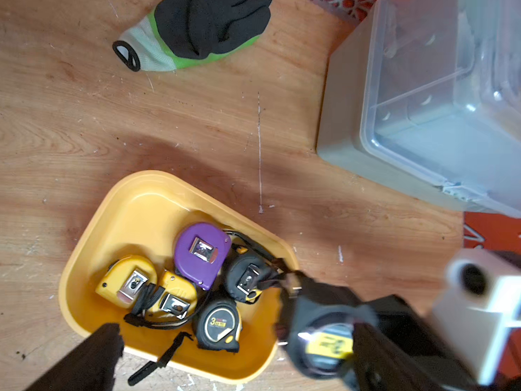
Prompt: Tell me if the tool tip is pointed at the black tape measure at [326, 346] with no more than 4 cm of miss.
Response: No.

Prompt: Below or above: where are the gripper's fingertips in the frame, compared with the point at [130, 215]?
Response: Below.

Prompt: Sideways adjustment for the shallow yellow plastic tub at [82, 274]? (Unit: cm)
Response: Left by 15.8 cm.

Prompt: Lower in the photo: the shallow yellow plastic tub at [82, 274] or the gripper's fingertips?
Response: The gripper's fingertips.

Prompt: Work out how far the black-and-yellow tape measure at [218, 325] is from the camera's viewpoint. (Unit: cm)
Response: About 29.3 cm.

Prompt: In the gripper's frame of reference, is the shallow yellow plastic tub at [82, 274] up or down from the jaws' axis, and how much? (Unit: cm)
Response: Down by 8.9 cm.

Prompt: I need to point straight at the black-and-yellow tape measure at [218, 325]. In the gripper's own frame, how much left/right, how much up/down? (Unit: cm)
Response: Left by 1.6 cm; down by 17.2 cm.

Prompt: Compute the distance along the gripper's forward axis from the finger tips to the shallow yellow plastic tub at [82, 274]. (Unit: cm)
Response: About 12.9 cm.

